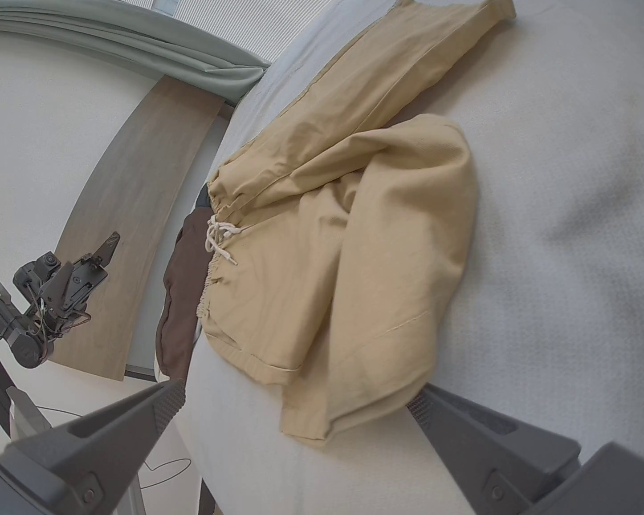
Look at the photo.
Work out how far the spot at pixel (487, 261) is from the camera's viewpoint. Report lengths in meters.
0.096 m

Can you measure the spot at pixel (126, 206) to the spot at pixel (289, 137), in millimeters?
909 mm

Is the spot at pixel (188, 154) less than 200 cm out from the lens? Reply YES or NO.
YES

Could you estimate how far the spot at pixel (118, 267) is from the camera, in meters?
0.661 m

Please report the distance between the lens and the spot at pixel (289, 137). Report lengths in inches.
8.2 in

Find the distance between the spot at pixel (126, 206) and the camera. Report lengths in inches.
28.2 in

